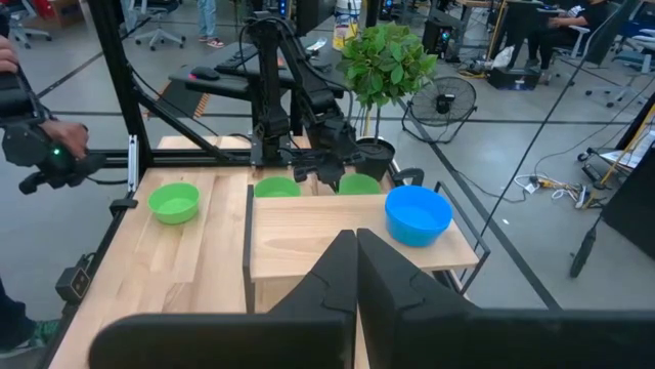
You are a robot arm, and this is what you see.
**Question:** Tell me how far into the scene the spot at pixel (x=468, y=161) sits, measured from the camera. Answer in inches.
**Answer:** 106.6 in

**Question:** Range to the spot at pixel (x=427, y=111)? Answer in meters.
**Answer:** 2.888 m

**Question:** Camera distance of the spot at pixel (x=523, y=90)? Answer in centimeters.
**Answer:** 412.9 cm

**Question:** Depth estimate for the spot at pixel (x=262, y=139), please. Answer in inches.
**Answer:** 37.5 in

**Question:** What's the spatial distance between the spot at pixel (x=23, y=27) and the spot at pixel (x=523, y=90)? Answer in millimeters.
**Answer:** 6090 mm

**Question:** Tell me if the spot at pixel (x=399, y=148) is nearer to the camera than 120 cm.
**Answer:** no

